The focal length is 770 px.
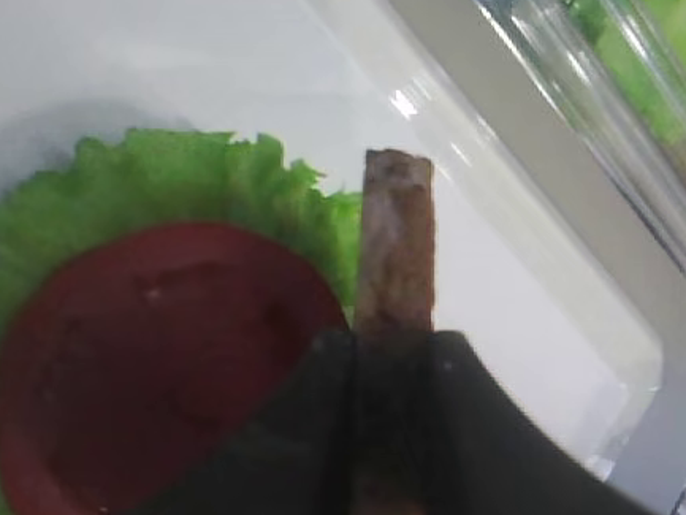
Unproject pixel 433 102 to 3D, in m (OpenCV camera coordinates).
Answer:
(0.029, -0.049, 0.242)

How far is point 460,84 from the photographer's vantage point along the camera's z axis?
0.799 ft

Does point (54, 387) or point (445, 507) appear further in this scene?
point (54, 387)

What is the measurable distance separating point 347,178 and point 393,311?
4.54 inches

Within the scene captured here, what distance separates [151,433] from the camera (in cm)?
17.6

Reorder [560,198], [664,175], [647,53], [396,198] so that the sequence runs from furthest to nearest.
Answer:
[560,198], [664,175], [647,53], [396,198]

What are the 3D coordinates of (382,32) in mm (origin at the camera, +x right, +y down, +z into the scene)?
(12, -68, 232)

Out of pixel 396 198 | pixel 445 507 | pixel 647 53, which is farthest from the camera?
pixel 647 53

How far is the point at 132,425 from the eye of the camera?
0.174 metres

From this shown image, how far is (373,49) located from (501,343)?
4.20 inches

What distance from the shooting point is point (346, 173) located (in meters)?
0.230

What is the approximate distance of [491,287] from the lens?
0.258 m

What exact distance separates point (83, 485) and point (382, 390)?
0.086 meters

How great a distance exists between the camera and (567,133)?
237mm

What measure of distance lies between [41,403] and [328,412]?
96 mm

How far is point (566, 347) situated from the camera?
0.275m

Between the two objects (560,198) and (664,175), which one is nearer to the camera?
(664,175)

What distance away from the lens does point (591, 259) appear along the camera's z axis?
0.278 metres

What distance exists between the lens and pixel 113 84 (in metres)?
0.198

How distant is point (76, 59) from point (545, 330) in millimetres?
173

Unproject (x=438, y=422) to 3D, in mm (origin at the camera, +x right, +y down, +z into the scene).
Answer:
(12, 20, 96)

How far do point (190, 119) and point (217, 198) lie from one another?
0.105 ft

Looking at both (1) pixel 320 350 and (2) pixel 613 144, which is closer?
(1) pixel 320 350
